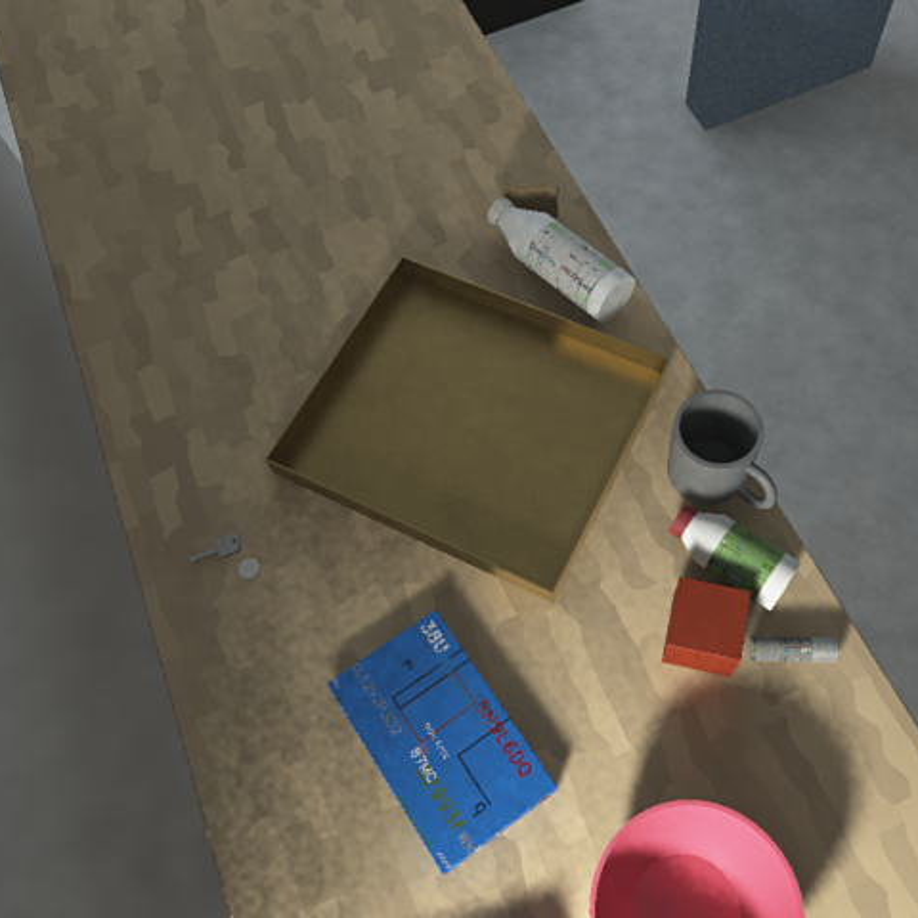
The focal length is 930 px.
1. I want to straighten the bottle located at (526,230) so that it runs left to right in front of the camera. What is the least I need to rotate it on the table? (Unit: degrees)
46
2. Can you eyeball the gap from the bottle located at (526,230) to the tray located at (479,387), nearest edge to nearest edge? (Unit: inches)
0.7
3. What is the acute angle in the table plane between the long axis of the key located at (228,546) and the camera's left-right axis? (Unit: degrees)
22
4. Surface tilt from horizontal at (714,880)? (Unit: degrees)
1
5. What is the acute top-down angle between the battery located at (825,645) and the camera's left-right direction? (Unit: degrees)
4
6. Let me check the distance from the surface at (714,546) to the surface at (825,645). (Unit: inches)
4.8
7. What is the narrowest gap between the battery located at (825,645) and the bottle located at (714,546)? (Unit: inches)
0.8
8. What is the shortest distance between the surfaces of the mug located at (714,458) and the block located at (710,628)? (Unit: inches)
3.3
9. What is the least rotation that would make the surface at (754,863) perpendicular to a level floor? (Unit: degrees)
28
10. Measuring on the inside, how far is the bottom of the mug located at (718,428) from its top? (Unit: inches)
3.2
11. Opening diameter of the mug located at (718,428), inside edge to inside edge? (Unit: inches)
2.6
